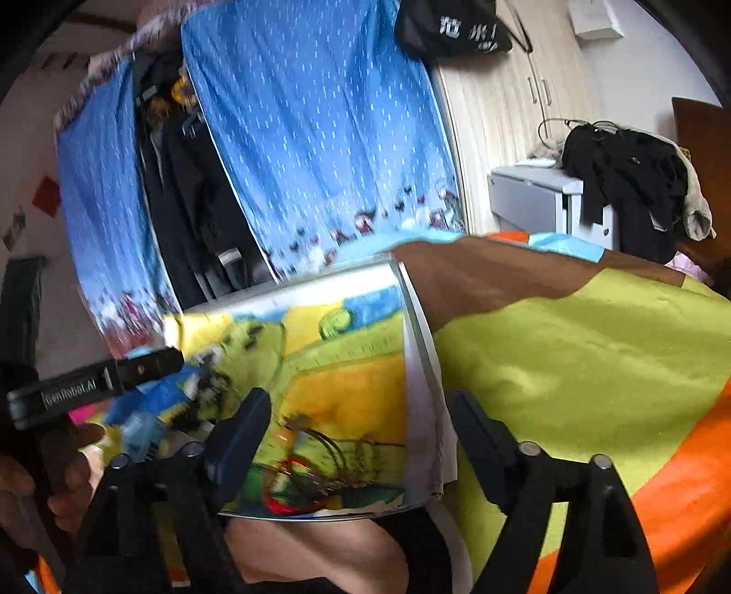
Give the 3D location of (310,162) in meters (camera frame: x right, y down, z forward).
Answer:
(-0.146, -0.450, 0.715)

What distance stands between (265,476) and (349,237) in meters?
0.731

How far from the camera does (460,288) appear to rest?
0.288 meters

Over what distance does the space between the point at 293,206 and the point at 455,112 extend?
22.89 inches

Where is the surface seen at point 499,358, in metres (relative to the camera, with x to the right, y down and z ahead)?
(0.112, 0.033, 0.208)

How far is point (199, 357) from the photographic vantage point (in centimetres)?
31.4

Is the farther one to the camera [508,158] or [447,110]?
[508,158]

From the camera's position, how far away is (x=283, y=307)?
32.9cm

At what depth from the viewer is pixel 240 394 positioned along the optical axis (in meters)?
0.251

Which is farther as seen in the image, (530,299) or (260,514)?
(530,299)

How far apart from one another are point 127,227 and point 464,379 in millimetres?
1140

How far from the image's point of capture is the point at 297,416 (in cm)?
21.8

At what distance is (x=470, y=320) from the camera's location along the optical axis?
247 mm

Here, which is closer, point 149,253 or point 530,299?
point 530,299

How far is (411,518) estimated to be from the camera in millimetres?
149

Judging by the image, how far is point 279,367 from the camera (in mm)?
265

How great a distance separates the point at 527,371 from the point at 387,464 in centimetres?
12.7
